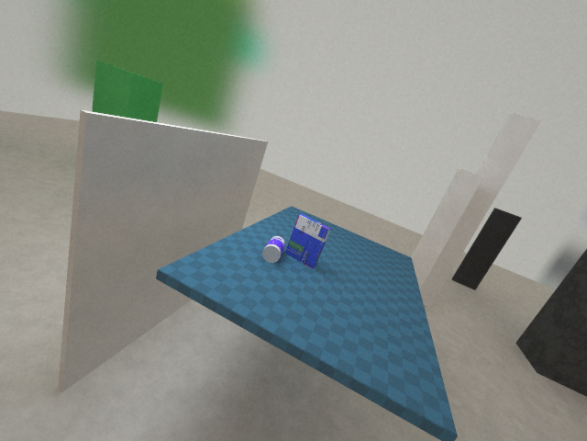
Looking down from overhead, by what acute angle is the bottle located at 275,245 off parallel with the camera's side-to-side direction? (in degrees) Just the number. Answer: 81
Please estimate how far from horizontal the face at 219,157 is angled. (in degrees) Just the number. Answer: 90
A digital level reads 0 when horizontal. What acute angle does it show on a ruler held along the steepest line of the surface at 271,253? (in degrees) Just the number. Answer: 89
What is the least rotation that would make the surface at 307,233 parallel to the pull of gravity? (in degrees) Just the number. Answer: 0
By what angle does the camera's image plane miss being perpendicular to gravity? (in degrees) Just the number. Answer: 72
